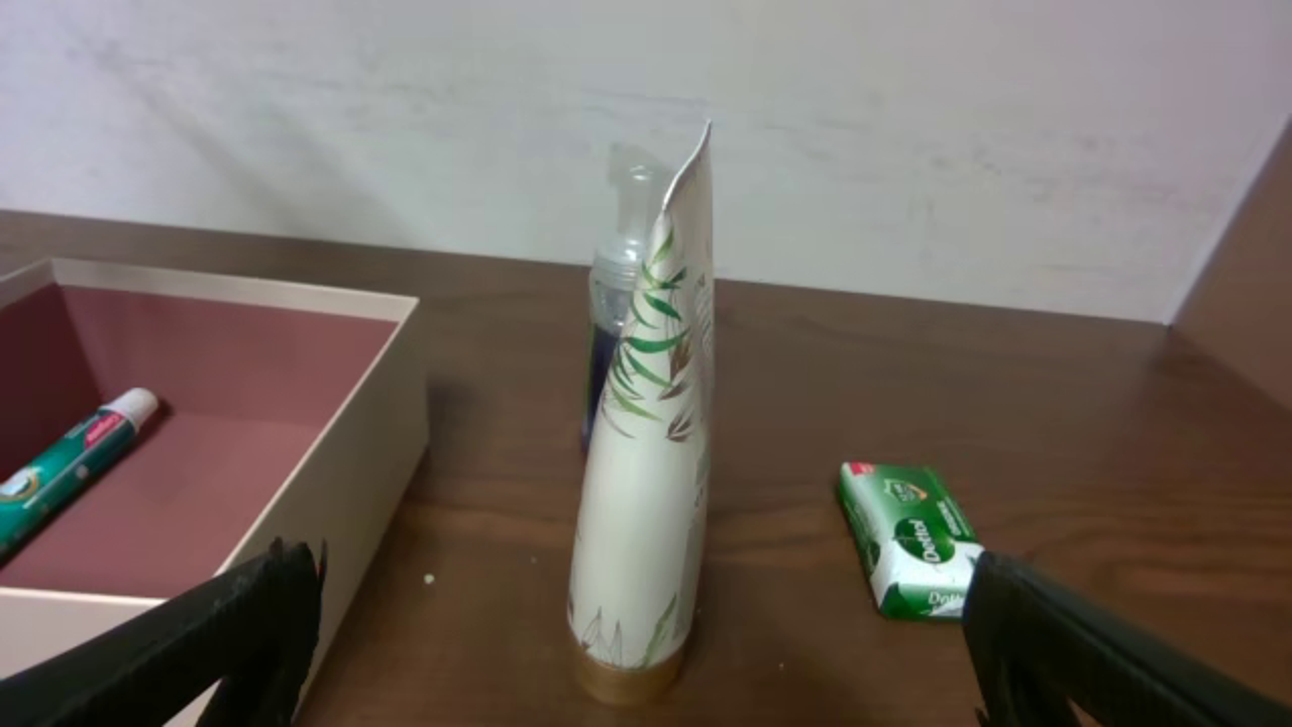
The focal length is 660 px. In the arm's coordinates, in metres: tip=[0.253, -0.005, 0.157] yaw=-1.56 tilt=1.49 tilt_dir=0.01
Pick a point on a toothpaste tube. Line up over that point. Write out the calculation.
Toothpaste tube: at (47, 483)
Where the gripper would land: below the image
Offset right in the image ≈ -0.263 m
Offset up in the image ≈ 0.161 m
Image right, in the arm's axes = (cos(yaw), sin(yaw)) = (cos(-1.56), sin(-1.56)) = (0.011, -1.000)
Image up, in the arm's axes = (-sin(yaw), cos(yaw)) = (1.000, 0.011)
Move = offset right · image right + offset up · image up = -0.263 · (0.011, -1.000) + 0.161 · (1.000, 0.011) = (0.158, 0.265) m
Target = tip + move = (0.253, -0.005) + (0.158, 0.265) = (0.411, 0.260) m
Distance to move = √(0.158² + 0.265²) = 0.309 m
Lined up before the move (within 0.02 m)? 0.309 ≥ 0.02, so no
